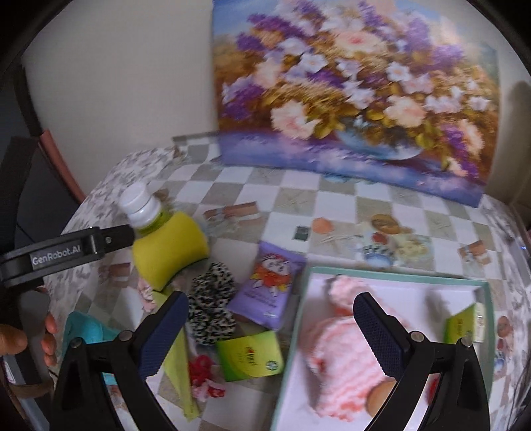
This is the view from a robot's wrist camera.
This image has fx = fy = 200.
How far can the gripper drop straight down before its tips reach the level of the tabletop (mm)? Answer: 112
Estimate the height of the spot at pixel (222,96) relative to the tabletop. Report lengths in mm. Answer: 145
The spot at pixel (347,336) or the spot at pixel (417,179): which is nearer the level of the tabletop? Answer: spot at pixel (417,179)
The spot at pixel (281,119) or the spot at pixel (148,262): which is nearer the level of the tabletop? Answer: spot at pixel (148,262)
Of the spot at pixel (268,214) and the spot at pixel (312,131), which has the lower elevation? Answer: spot at pixel (268,214)
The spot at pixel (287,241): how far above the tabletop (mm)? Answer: 0
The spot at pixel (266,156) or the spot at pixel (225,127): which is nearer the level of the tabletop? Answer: spot at pixel (266,156)
